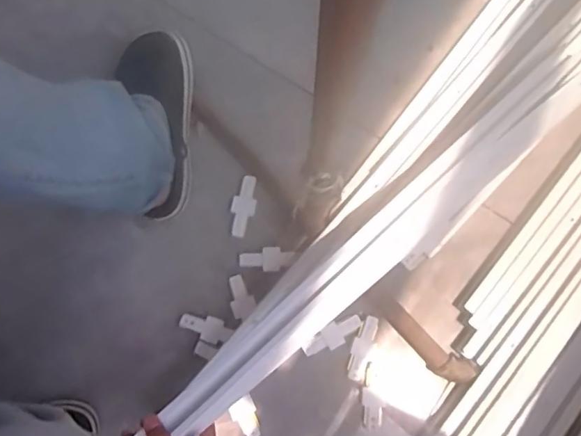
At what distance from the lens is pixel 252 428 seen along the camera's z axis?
75.8 cm

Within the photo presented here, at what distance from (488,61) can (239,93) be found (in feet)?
1.27

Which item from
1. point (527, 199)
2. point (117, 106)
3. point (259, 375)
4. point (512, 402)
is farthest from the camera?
point (527, 199)

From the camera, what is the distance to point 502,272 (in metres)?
0.81

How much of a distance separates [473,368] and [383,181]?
287 mm

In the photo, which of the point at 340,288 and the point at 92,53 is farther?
the point at 92,53

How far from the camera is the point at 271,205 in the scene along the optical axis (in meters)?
0.81

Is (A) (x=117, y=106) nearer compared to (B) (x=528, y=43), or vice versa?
(A) (x=117, y=106)

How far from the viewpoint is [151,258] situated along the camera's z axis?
80.5cm

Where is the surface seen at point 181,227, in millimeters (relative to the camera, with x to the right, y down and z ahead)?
(-158, 14, 807)

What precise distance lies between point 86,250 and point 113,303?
8.7 cm

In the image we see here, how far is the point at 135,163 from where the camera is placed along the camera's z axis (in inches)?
26.37

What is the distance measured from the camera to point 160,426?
0.53 m

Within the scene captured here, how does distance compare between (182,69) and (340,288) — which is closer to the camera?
(340,288)

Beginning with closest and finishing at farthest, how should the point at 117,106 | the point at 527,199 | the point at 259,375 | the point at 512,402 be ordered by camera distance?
the point at 259,375
the point at 117,106
the point at 512,402
the point at 527,199

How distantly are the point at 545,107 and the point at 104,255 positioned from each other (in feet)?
2.23

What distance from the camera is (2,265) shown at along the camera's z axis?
31.75 inches

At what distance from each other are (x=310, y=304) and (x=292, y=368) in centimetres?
20.5

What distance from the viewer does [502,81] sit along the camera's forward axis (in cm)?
83.5

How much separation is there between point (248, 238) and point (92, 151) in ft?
0.87

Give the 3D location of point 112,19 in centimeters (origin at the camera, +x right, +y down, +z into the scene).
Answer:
(-27.7, -30.8, 86.5)

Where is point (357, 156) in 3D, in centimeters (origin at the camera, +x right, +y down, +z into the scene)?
(10.1, -9.1, 82.8)

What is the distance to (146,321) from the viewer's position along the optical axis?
2.613ft
